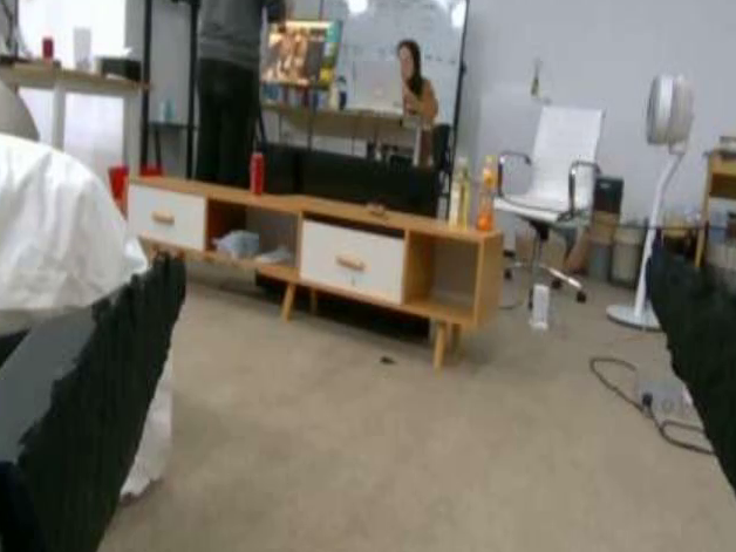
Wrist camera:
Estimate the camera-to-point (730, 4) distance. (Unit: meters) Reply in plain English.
3.7 m, roughly.
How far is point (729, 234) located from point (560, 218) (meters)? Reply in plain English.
~1.3 m
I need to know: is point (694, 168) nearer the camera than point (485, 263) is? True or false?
false
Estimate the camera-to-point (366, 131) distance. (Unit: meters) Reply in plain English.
I'd say 3.3 m.
